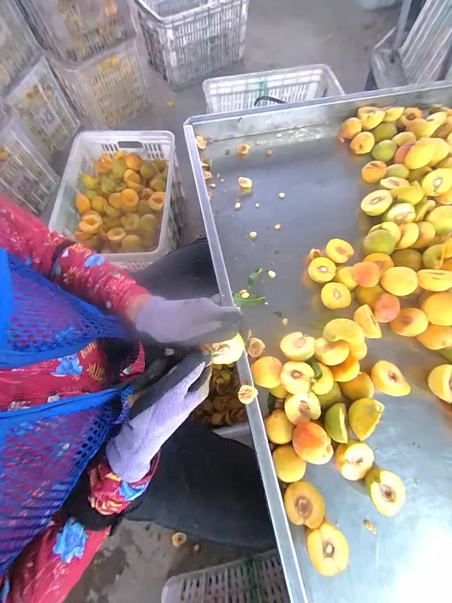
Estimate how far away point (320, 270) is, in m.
0.475
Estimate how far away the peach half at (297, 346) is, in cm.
42.8
